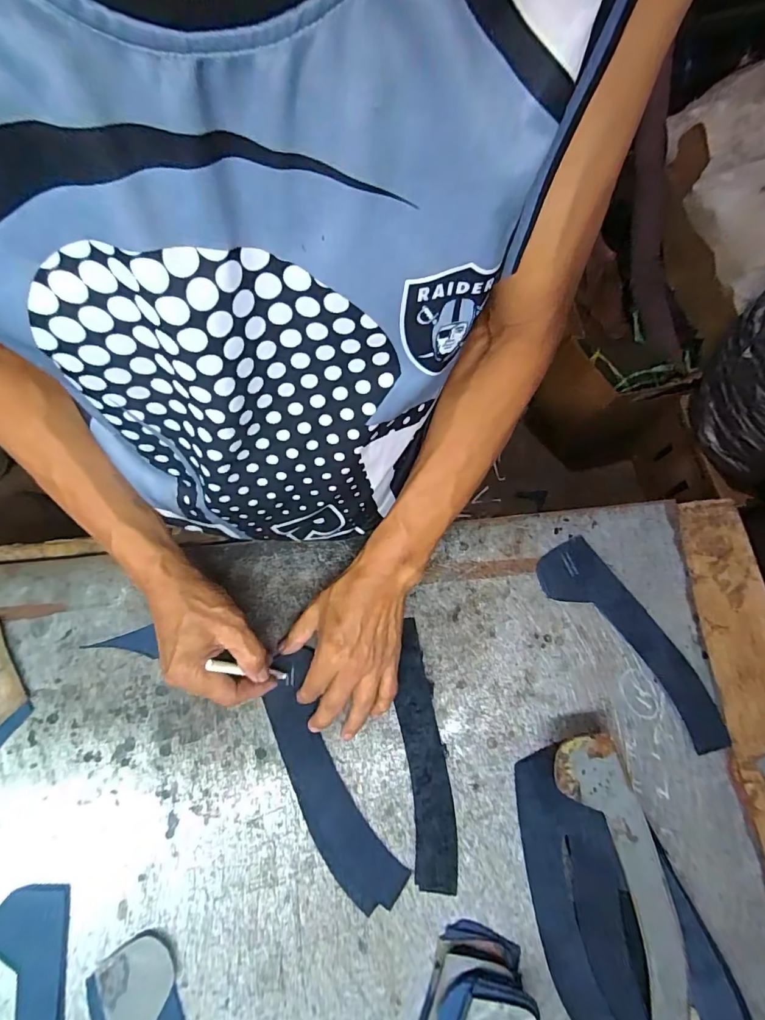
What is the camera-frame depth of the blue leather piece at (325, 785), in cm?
39.9
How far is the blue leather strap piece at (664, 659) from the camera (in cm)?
43.8
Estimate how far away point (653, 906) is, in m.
0.357
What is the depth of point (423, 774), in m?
0.401
